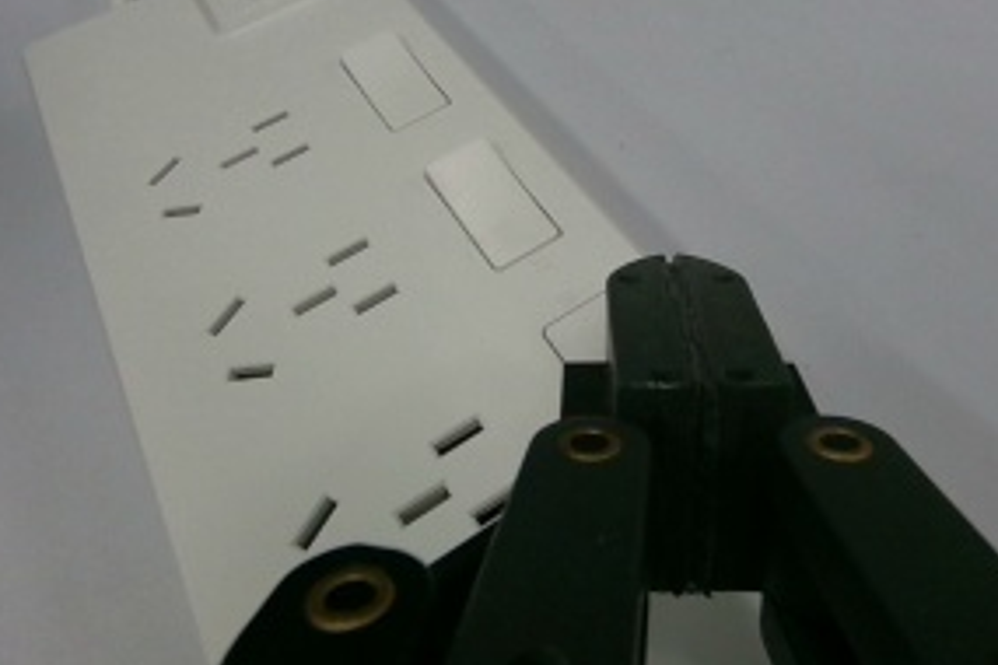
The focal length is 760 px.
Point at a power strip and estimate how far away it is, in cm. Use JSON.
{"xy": [351, 246], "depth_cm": 13.7}
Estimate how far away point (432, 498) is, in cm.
10.8
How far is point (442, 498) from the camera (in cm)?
10.8
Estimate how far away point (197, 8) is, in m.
0.19
